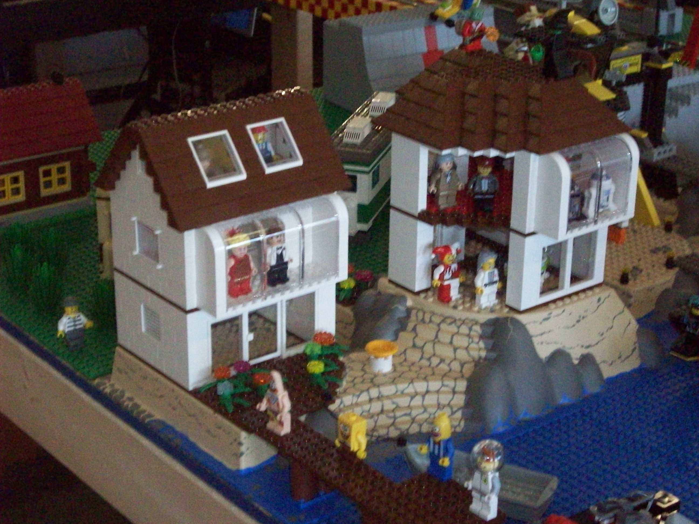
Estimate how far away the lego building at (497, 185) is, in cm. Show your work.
Edges: (391, 180), (637, 180)
Real size ≈ 18.3 cm
Apparent size = 637 - 391 = 246 px
Focal length ≈ 1550 px
Depth = focal length * real size / apparent size = 1550 * 18.3 / 246 = 115.3 cm
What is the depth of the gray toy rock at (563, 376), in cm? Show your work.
Edges: (556, 349), (572, 402)
Real size ≈ 4.1 cm
Apparent size = sqrt((572 - 556)^2 + (402 - 349)^2) = 55 px
Depth = focal length * real size / apparent size = 1550 * 4.1 / 55 = 115.5 cm
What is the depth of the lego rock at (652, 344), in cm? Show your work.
Edges: (645, 327), (651, 368)
Real size ≈ 3.2 cm
Apparent size = sqrt((651 - 645)^2 + (368 - 327)^2) = 41 px
Depth = focal length * real size / apparent size = 1550 * 3.2 / 41 = 121.0 cm
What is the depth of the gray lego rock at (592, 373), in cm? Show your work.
Edges: (584, 353), (594, 392)
Real size ≈ 3.0 cm
Apparent size = sqrt((594 - 584)^2 + (392 - 353)^2) = 40 px
Depth = focal length * real size / apparent size = 1550 * 3.0 / 40 = 116.2 cm
